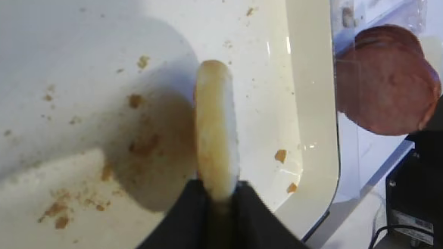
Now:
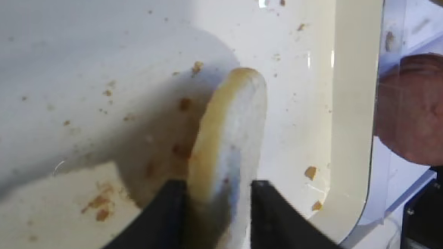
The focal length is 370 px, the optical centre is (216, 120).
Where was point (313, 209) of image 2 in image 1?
[288, 191]
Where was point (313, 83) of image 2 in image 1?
[271, 67]
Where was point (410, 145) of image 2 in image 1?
[375, 118]
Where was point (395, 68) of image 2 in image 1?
[352, 43]
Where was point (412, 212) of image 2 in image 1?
[394, 184]
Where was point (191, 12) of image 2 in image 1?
[128, 7]
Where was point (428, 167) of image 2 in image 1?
[402, 138]
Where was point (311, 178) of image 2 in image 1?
[282, 162]
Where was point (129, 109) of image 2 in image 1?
[75, 112]
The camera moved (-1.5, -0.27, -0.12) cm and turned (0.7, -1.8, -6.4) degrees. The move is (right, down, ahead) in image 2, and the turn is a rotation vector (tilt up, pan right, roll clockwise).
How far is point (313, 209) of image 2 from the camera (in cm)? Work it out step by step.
Match in image 1: (288, 191)
Lens distortion: small
Corrected for the turn = (288, 191) rotated by (-0.7, 1.8, 6.4) degrees = (292, 204)
Shift in x = 292 - 313 = -21 px
Pixels from centre = 292 - 216 = 76 px
Depth = (focal length * move right - pixels from centre * move ahead) / shift = (370 * (-1.5) - 76 * (-0.12)) / (-21) = (-555 - (-9.12)) / (-21) = -545.88 / (-21) = 26.0 cm
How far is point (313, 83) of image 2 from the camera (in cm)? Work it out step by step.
Match in image 1: (271, 67)
Lens distortion: small
Corrected for the turn = (271, 67) rotated by (-0.7, 1.8, 6.4) degrees = (288, 78)
Shift in x = 288 - 313 = -25 px
Pixels from centre = 288 - 216 = 72 px
Depth = (focal length * move right - pixels from centre * move ahead) / shift = (370 * (-1.5) - 72 * (-0.12)) / (-25) = (-555 - (-8.64)) / (-25) = -546.36 / (-25) = 21.9 cm
